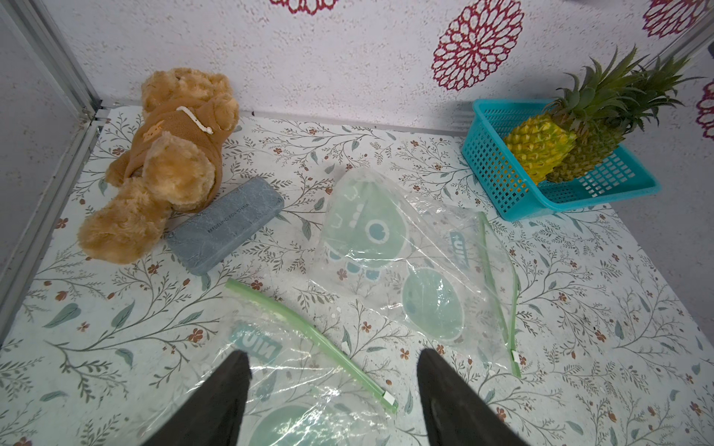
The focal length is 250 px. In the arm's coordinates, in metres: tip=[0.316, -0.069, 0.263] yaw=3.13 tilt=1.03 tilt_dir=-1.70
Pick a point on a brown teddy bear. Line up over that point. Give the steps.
Brown teddy bear: at (167, 174)
Going straight down, the gripper lands at: (300, 378)
Error right in the picture ~ -0.145 m
Error up in the picture ~ 0.155 m
Picture right, in the arm's axes = (cos(yaw), sin(yaw)) = (cos(3.13), sin(3.13)) = (-1.000, 0.012)
Picture up, in the arm's axes = (-sin(yaw), cos(yaw)) = (-0.012, -1.000)
Move = error right * picture right + error up * picture up = -0.145 * (-1.000, 0.012) + 0.155 * (-0.012, -1.000) = (0.143, -0.157) m
New position = tip + move = (0.316, -0.069) + (0.143, -0.157) = (0.459, -0.226) m
Length of the move = sqrt(0.143**2 + (-0.157)**2) = 0.212 m
Lined up to begin with (within 0.02 m)? 0.212 >= 0.02, so no
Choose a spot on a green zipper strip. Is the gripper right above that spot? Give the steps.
Green zipper strip: at (234, 285)
Going straight down, the gripper lands at: (300, 378)
Error right in the picture ~ -0.097 m
Error up in the picture ~ 0.105 m
Picture right, in the arm's axes = (cos(yaw), sin(yaw)) = (cos(3.13), sin(3.13)) = (-1.000, 0.012)
Picture up, in the arm's axes = (-sin(yaw), cos(yaw)) = (-0.012, -1.000)
Move = error right * picture right + error up * picture up = -0.097 * (-1.000, 0.012) + 0.105 * (-0.012, -1.000) = (0.096, -0.106) m
New position = tip + move = (0.316, -0.069) + (0.096, -0.106) = (0.412, -0.175) m
Length of the move = sqrt(0.096**2 + (-0.106)**2) = 0.143 m
Lined up (within 0.02 m)? 0.143 >= 0.02, so no
